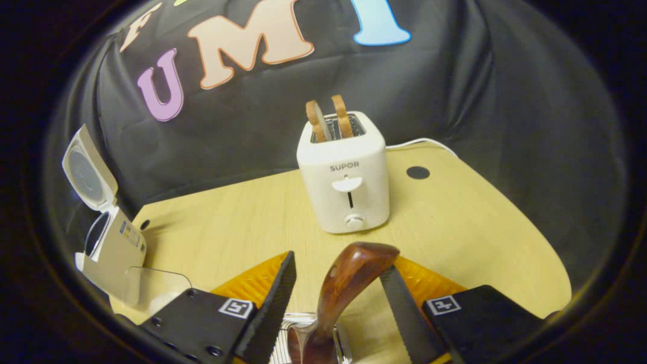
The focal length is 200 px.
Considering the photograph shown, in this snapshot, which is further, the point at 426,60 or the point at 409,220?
the point at 426,60

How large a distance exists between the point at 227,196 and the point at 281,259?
43.9 centimetres

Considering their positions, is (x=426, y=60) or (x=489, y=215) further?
(x=426, y=60)

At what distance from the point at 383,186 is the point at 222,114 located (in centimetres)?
54.6

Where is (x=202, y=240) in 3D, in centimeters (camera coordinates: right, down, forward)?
(-27.9, 15.2, 35.9)

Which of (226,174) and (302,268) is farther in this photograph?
(226,174)

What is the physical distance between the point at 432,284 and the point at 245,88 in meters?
0.62

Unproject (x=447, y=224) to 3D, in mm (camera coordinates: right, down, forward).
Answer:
(207, 83, 272)

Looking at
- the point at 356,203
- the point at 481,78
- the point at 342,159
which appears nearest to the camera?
the point at 342,159

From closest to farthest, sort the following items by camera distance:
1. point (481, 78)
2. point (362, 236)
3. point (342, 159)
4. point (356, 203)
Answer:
1. point (342, 159)
2. point (356, 203)
3. point (362, 236)
4. point (481, 78)

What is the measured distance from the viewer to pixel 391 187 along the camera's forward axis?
385mm

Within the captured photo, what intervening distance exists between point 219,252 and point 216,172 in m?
0.42

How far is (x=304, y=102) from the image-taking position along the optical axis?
1.683 ft

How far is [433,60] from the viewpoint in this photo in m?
0.39

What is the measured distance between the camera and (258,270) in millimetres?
112

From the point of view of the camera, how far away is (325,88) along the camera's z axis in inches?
19.17

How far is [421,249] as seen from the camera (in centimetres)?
24.9

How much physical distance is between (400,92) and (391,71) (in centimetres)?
7.6

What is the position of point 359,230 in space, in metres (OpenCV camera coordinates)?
(0.059, 0.094, 0.313)

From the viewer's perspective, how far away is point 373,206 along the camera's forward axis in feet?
0.89

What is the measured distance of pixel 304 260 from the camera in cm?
28.5

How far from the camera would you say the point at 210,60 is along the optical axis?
0.41 meters

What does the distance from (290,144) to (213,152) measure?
11.22 inches
